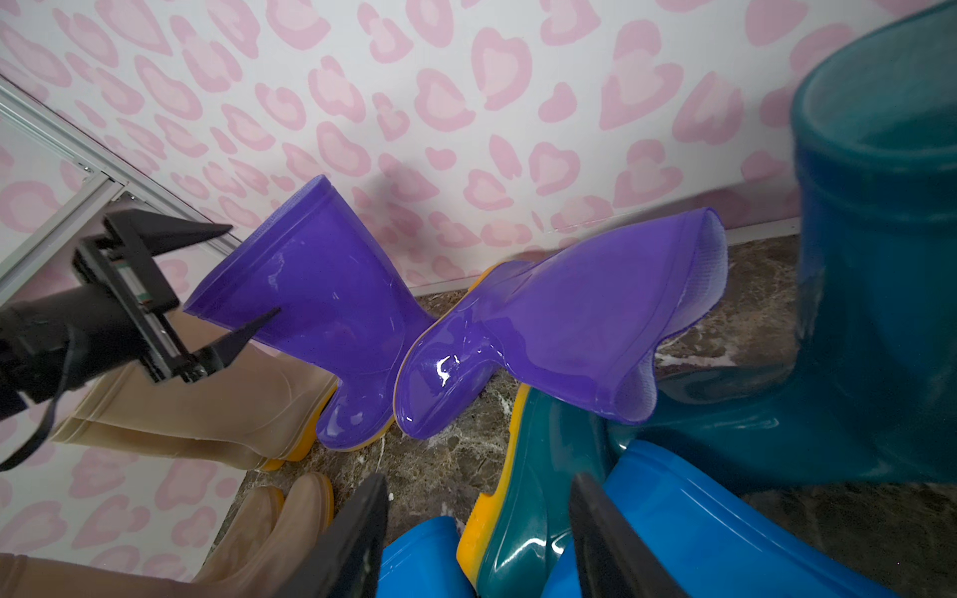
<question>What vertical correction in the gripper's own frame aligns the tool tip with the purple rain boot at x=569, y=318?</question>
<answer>3.9 cm down.</answer>
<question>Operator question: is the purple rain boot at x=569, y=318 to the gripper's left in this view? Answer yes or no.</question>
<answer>No.</answer>
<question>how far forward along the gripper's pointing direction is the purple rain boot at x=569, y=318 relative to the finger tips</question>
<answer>About 16.4 cm.</answer>
